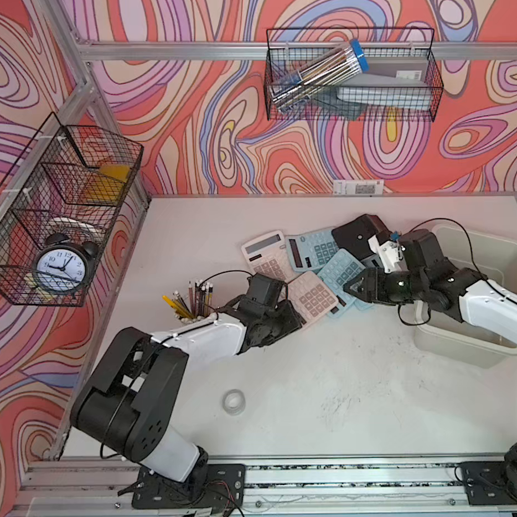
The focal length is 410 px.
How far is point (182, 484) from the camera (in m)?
0.624
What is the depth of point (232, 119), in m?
1.074
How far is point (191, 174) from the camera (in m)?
1.204
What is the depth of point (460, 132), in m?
1.113
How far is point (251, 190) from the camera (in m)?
1.252
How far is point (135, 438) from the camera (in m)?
0.439
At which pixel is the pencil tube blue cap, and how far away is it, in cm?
(348, 62), 79.1 cm
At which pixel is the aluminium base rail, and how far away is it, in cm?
(392, 503), 74.1 cm
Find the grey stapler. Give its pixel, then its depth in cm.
(377, 91), 89.5 cm
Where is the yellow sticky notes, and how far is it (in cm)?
(106, 188), 80.4 cm
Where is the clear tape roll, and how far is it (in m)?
(233, 402), 0.845 m
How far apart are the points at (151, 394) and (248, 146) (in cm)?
80.5
